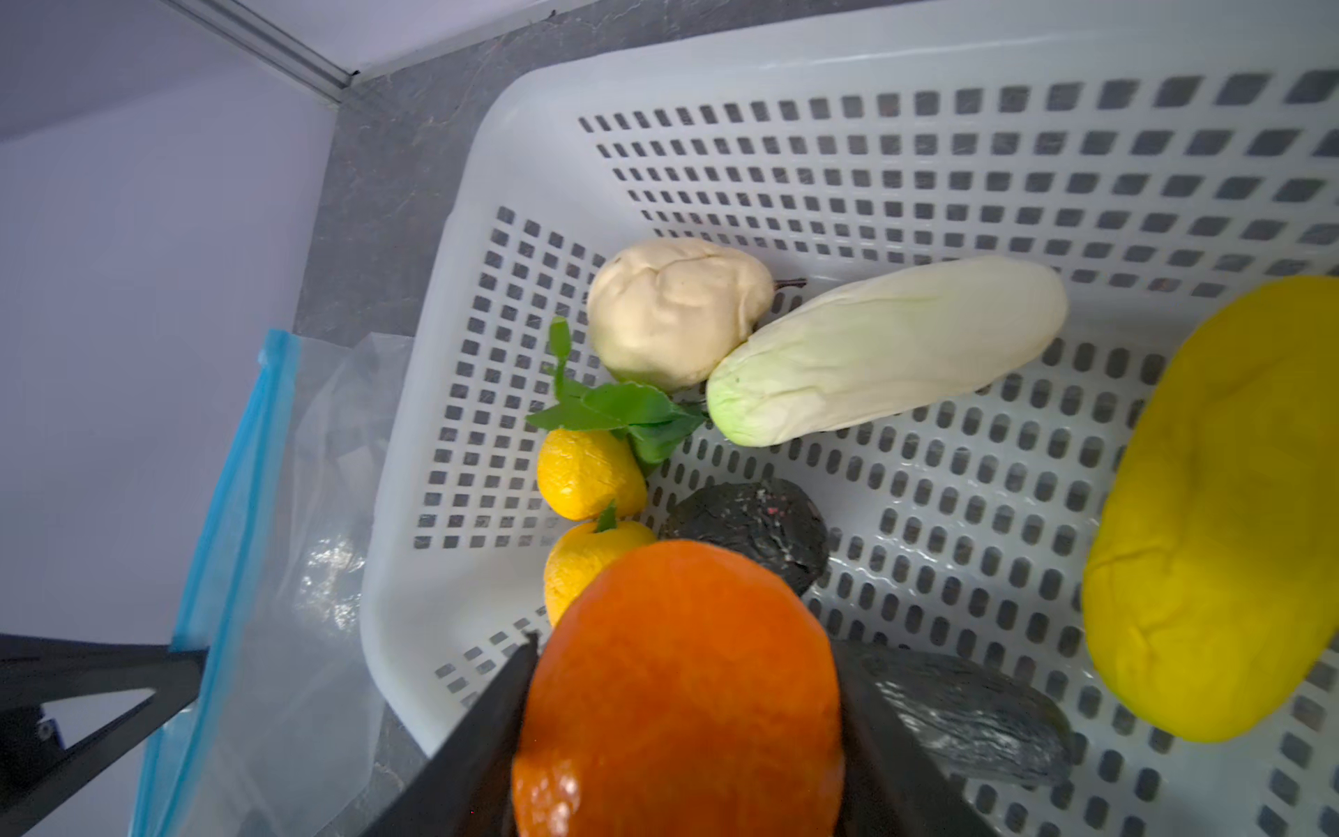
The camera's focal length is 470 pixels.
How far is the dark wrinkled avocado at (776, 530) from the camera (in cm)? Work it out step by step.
Physical size ≈ 5.7 cm
Edge pixels: (689, 495), (826, 551)
Size in the image = √((826 - 689)² + (551 - 495)²) = 148 px
Distance = focal length × physical size / size in the image = 470 × 5.7 / 148 = 18.1 cm
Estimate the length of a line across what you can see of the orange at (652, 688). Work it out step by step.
Physical size ≈ 5.0 cm
Edge pixels: (530, 688), (837, 688)
Size in the image = 837 - 530 = 307 px
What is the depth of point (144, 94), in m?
0.483
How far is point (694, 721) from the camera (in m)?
0.068
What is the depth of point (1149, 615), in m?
0.131
